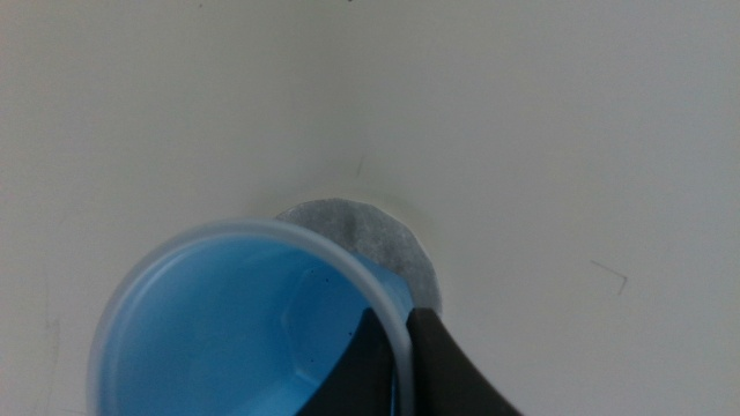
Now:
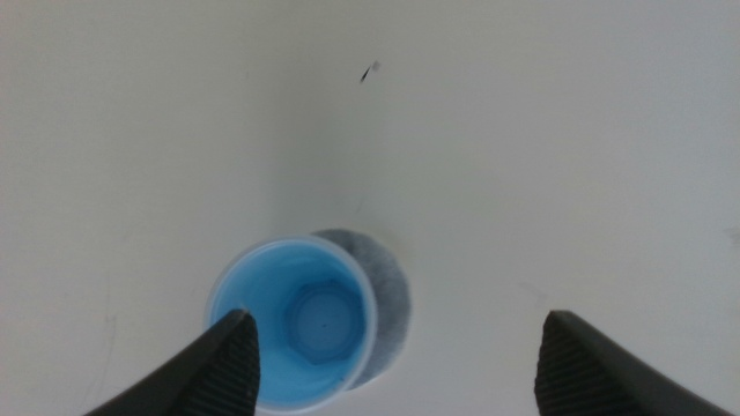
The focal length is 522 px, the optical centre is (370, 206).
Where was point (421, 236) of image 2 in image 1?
[447, 203]
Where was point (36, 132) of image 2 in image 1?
out of view
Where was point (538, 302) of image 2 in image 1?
[617, 287]
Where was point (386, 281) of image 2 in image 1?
[402, 268]
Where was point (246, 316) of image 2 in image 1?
on the gripper
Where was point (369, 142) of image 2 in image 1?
[367, 75]
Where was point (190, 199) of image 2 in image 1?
[135, 170]
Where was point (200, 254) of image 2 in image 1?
[155, 243]
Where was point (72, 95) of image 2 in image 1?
out of view
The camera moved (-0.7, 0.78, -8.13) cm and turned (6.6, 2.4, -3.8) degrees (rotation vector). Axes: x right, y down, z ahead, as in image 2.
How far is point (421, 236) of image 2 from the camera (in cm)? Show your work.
Same point in image 1: (447, 203)
Lens distortion: small
With the camera's turn undone = (447, 203) rotated by (-6.6, -2.4, 3.8) degrees = (423, 268)
Disparity in y = 268 - 236 = 32 px
Pixels from centre = 268 - 206 = 62 px
Depth = (focal length * move down - pixels from centre * move ahead) / disparity = (522 * 0.78 - 62 * (-8.13)) / 32 = (407.16 - (-504.06)) / 32 = 911.22 / 32 = 28.5 cm
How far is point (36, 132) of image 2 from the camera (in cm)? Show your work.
Same point in image 1: out of view, so can't triangulate
Estimated depth ≈ 33.9 cm
